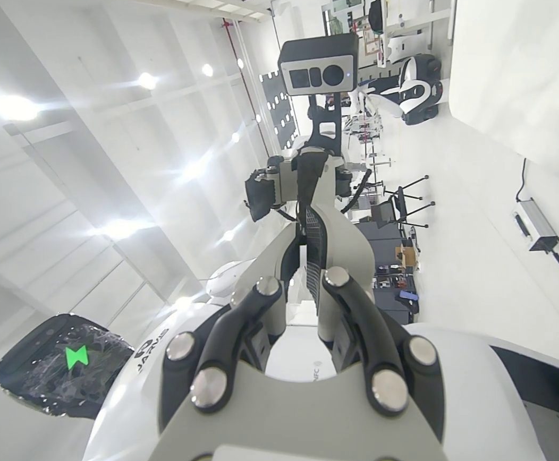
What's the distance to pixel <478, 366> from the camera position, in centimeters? Approximately 28.8 centimeters.
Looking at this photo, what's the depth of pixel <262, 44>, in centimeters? I'd estimate 532.5 centimeters.
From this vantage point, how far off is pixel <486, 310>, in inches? Close to 71.3 inches.
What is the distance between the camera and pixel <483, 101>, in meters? Close to 0.363 meters.
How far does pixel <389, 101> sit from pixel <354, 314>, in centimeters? About 301.6 centimeters apart.
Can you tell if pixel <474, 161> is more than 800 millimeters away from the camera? Yes
